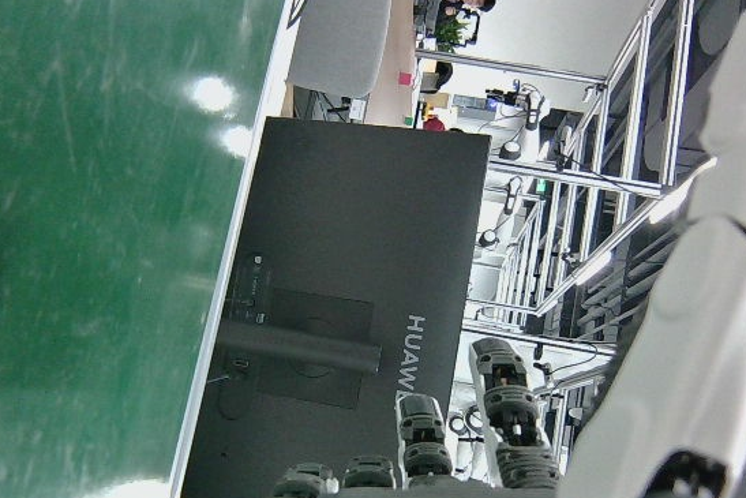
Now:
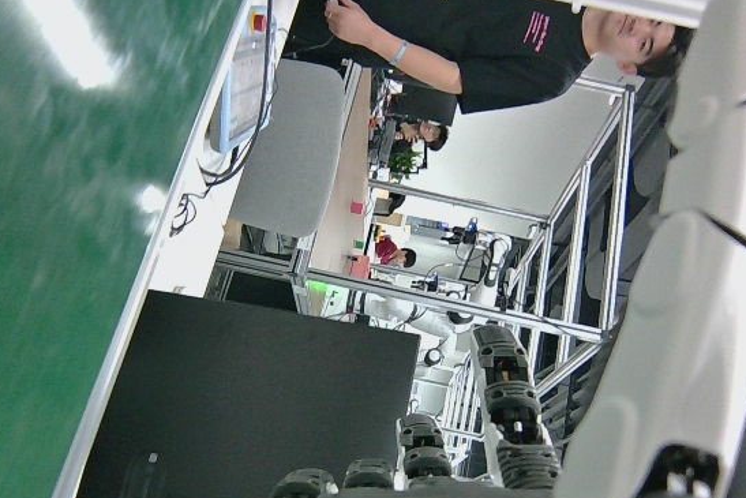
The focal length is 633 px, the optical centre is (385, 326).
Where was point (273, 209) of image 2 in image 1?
[327, 69]
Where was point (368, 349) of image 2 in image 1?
[442, 154]
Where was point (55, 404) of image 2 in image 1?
[250, 64]
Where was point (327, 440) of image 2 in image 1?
[409, 236]
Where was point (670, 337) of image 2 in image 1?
moved
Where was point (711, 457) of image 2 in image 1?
on the gripper
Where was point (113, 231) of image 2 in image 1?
out of view
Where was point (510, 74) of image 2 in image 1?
out of view
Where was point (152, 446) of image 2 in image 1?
[255, 251]
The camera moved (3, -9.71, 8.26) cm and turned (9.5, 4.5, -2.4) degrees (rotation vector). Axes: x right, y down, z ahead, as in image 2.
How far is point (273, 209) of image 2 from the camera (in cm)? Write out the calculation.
Same point in image 1: (327, 69)
Lens distortion: small
Corrected for the turn = (327, 69) rotated by (-9.5, -4.5, 2.4) degrees = (289, 180)
Shift in y = 180 − 209 = -29 px
Pixels from centre = 180 − 326 = -146 px
Depth = (focal length × move down − pixels from centre × move ahead) / shift = (633 × (-9.71) − (-146) × 8.26) / (-29) = (-6146.43 − (-1205.96)) / (-29) = -4940.47 / (-29) = 170.4 cm
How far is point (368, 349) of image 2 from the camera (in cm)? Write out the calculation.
Same point in image 1: (442, 154)
Lens distortion: small
Corrected for the turn = (442, 154) rotated by (-9.5, -4.5, 2.4) degrees = (396, 265)
Shift in y = 265 − 349 = -84 px
Pixels from centre = 265 − 326 = -61 px
Depth = (focal length × move down − pixels from centre × move ahead) / shift = (633 × (-9.71) − (-61) × 8.26) / (-84) = (-6146.43 − (-503.86)) / (-84) = -5642.57 / (-84) = 67.2 cm
